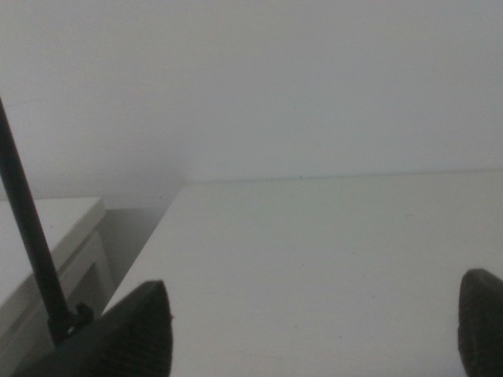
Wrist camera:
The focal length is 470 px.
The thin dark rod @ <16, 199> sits 0.408 m from the gripper's fingertips.
